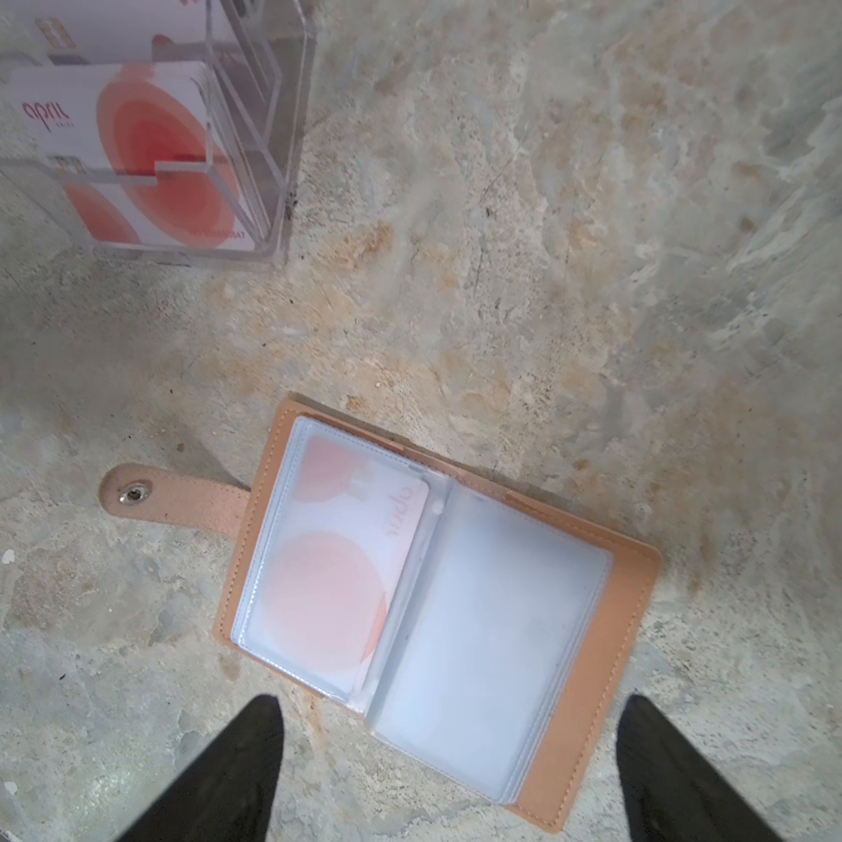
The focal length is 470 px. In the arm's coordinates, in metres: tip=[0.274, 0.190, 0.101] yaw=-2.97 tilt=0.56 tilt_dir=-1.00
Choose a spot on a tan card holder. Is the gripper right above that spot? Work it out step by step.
Tan card holder: pixel (448, 609)
Where the gripper would land: (499, 606)
Gap right in the picture ≈ -0.020 m
Gap up in the picture ≈ -0.004 m
Picture right, in the arm's axes = (cos(yaw), sin(yaw)) = (cos(-2.97), sin(-2.97)) = (-0.985, -0.171)
Picture up, in the arm's axes = (-sin(yaw), cos(yaw)) = (0.171, -0.985)
Move = gap right × picture right + gap up × picture up = -0.020 × (-0.985, -0.171) + (-0.004) × (0.171, -0.985) = (0.019, 0.007) m
New position = tip + move = (0.274, 0.190) + (0.019, 0.007) = (0.293, 0.197) m
Length of the move = √(0.019² + 0.007²) = 0.02025 m
Lined up (within 0.02 m)? 0.02025 ≥ 0.02, so no
